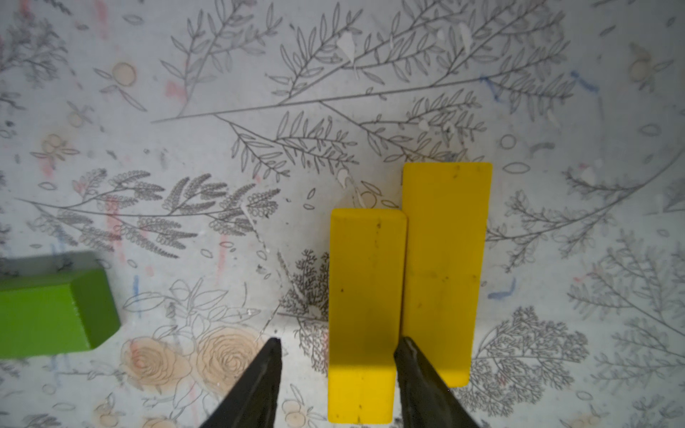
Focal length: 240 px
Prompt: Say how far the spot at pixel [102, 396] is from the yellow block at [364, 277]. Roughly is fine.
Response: 150 mm

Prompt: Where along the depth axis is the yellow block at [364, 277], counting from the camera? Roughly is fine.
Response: 96 mm

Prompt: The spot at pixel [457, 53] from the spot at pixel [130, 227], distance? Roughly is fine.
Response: 154 mm

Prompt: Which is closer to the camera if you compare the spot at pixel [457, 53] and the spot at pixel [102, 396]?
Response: the spot at pixel [457, 53]

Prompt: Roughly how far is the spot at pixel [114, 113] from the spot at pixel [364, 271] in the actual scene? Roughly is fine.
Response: 119 mm

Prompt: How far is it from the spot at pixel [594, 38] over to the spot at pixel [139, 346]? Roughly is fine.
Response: 236 mm

